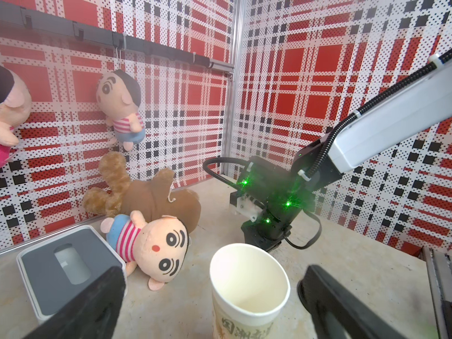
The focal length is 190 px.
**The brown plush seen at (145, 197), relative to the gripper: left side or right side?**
Confirmed: left.

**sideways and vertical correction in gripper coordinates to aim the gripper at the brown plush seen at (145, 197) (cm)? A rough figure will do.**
Shift 16 cm to the left and 18 cm down.

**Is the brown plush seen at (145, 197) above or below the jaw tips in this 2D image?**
In the 2D image, the brown plush seen at (145, 197) is above the jaw tips.

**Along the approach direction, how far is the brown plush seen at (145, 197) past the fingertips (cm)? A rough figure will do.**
Roughly 32 cm.

